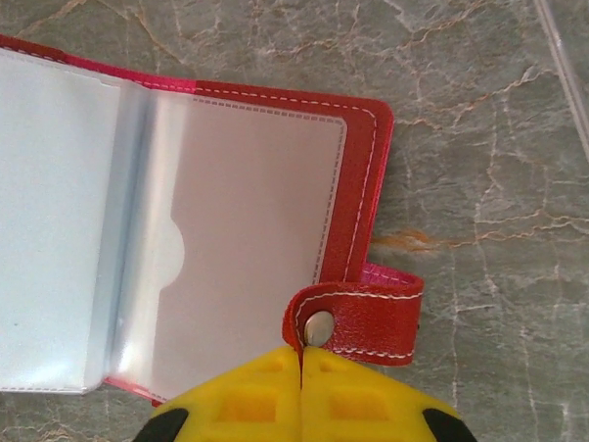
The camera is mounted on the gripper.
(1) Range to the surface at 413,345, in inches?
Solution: 3.8in.
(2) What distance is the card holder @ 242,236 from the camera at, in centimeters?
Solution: 10.8cm.
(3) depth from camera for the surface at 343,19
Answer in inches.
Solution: 4.1in.
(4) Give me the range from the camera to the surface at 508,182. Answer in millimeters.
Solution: 95mm.
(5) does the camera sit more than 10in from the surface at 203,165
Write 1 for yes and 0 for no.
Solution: 0
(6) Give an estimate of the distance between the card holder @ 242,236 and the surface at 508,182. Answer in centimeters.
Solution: 7.1cm.
